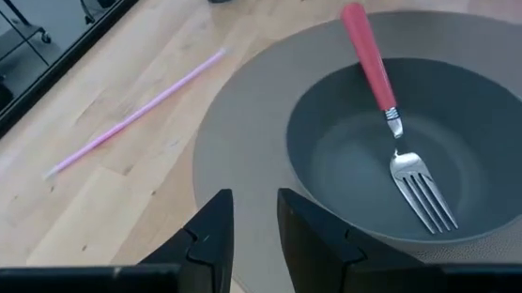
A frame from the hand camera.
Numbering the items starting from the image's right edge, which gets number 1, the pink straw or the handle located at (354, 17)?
the handle
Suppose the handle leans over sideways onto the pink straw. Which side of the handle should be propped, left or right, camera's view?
left
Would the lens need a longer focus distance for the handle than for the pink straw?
no
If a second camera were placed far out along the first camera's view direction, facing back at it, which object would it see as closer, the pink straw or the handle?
the pink straw
